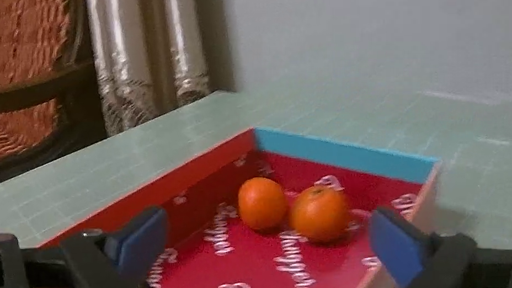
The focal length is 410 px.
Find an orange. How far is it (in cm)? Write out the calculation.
Pixel: (321, 213)
Opposite edges: (292, 204), (347, 223)
Size in the image = √((347 − 292)² + (223 − 204)²) = 58 px
Real size ≈ 4.0 cm
Distance from the camera = focal length × real size ÷ size in the image = 410 × 4.0 ÷ 58 = 28.3 cm
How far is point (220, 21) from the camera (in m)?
0.736
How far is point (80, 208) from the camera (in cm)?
36.1
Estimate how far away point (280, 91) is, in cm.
69.0
